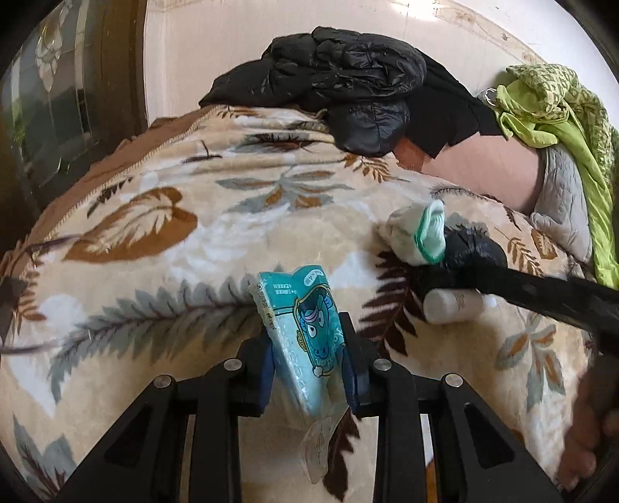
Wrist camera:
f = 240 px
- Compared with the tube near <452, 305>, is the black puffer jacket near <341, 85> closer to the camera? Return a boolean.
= false
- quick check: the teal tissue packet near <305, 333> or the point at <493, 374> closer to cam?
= teal tissue packet near <305, 333>
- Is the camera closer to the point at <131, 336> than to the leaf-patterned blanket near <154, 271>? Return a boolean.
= true
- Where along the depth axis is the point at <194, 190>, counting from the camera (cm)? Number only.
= 25.6
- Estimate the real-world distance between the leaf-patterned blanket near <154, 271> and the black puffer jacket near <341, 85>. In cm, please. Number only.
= 45.5
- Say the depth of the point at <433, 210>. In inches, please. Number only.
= 6.6
